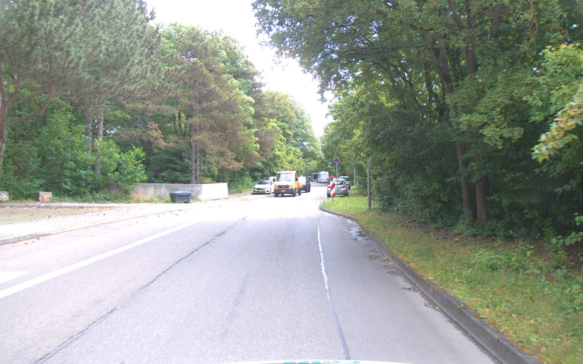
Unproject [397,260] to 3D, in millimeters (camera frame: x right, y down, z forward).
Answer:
(1875, 1436, 9073)

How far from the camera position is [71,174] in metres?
25.8

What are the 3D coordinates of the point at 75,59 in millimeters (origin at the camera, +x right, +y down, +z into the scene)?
(-8395, -4329, 18625)

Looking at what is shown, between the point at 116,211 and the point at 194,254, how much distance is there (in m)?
13.3

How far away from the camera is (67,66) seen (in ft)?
60.5

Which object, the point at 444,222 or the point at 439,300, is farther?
the point at 444,222

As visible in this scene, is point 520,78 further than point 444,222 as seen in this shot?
No

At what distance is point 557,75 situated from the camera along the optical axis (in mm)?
6248

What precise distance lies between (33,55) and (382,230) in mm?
13719

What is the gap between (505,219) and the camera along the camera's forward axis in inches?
392

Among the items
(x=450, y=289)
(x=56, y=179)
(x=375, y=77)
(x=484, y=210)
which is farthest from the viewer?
(x=56, y=179)

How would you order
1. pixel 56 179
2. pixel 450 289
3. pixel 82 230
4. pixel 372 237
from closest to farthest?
pixel 450 289, pixel 372 237, pixel 82 230, pixel 56 179

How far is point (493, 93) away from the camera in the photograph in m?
7.34

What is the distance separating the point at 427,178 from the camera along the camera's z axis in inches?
492

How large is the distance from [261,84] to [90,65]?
3078 centimetres

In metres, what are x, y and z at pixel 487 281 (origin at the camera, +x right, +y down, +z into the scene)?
(2.36, 1.21, 6.05)

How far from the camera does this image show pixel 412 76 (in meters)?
16.7

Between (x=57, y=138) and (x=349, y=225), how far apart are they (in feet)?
58.1

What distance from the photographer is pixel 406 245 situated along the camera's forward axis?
377 inches

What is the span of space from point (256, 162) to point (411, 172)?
39.2m

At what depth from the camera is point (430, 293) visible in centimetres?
666

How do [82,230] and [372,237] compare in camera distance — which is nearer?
[372,237]

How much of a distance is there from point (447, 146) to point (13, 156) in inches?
934
